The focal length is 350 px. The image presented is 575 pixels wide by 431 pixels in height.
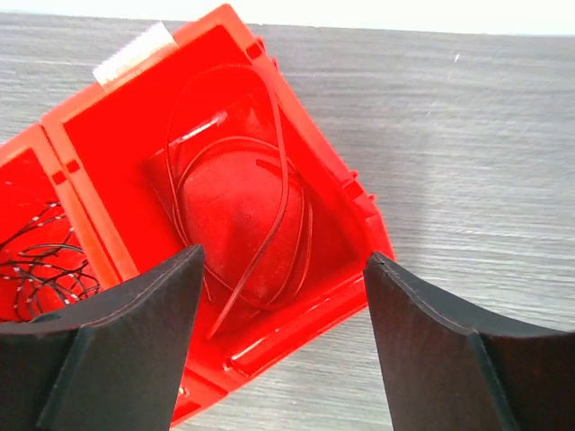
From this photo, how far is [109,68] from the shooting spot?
7.12 inches

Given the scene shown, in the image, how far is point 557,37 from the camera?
0.245 m

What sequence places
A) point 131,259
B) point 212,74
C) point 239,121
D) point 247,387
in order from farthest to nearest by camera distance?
point 239,121 → point 247,387 → point 212,74 → point 131,259

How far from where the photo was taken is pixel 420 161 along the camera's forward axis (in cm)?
24.2

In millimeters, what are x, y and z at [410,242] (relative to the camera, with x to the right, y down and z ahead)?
(81, 19, 235)

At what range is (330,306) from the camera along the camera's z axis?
0.191 meters

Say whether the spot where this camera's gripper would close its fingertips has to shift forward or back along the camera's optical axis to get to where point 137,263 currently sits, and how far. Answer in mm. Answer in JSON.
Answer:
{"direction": "forward", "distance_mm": 22}

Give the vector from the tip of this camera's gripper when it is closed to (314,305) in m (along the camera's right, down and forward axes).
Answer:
(0.017, 0.031, 0.042)

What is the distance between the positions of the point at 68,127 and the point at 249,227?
0.121 meters

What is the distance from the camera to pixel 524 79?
243 millimetres

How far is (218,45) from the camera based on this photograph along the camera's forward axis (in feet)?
0.624

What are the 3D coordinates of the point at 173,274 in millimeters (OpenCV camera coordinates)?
(-37, 19, 114)

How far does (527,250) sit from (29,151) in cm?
30.2

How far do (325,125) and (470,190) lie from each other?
108 mm

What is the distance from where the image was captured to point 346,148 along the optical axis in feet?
0.813

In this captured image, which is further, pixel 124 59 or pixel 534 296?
pixel 534 296

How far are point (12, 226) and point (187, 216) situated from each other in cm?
11.2

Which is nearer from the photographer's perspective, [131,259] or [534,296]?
[131,259]

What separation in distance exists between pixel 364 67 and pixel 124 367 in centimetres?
24.4

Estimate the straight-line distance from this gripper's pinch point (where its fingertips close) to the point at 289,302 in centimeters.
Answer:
9.3

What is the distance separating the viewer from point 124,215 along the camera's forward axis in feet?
0.619

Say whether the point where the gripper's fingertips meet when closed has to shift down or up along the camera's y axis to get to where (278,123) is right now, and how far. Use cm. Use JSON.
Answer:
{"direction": "up", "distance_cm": 6.6}

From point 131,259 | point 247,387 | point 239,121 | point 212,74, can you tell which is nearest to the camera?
point 131,259

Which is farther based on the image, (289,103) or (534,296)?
(534,296)

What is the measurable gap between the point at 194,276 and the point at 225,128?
0.473 feet

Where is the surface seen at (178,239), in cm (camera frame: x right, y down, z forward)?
(-7.6, 1.7, 24.2)

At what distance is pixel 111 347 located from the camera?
7.4 cm
